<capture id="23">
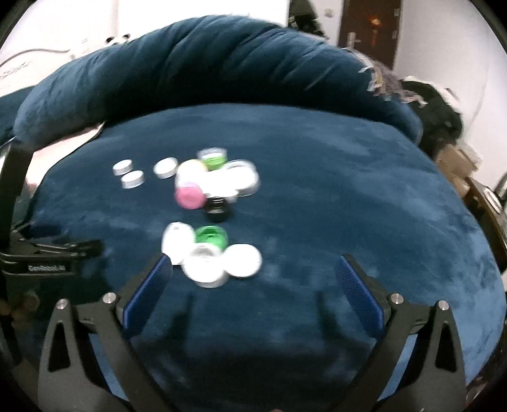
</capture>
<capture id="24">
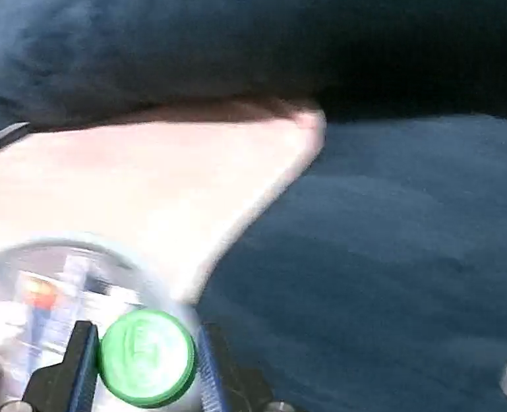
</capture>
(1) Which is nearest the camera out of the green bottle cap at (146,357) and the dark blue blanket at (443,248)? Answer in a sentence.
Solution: Looking at the green bottle cap at (146,357) and the dark blue blanket at (443,248), what sits nearer the lens is the green bottle cap.
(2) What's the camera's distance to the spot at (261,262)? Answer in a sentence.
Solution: From the lens, the spot at (261,262) is about 345 mm away.
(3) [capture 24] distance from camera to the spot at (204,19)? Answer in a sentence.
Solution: Relative to the camera, the spot at (204,19) sits at a depth of 442 mm.
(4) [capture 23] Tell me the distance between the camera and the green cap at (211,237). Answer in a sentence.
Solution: The distance from the camera to the green cap at (211,237) is 173 mm.
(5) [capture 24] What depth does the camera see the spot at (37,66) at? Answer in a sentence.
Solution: The spot at (37,66) lies at roughly 537 mm from the camera.
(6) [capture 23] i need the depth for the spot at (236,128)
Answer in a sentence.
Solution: Looking through the camera, the spot at (236,128) is about 414 mm away.
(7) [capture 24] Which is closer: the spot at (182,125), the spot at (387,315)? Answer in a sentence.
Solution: Comparing the spot at (182,125) with the spot at (387,315), the nearer to the camera is the spot at (387,315).
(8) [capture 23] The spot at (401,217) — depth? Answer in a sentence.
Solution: From where the picture was taken, the spot at (401,217) is about 214 mm away.
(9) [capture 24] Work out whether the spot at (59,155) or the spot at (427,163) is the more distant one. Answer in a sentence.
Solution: Between the spot at (59,155) and the spot at (427,163), the object deeper in the scene is the spot at (59,155).
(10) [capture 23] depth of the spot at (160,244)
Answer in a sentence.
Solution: The camera is separated from the spot at (160,244) by 186 mm.
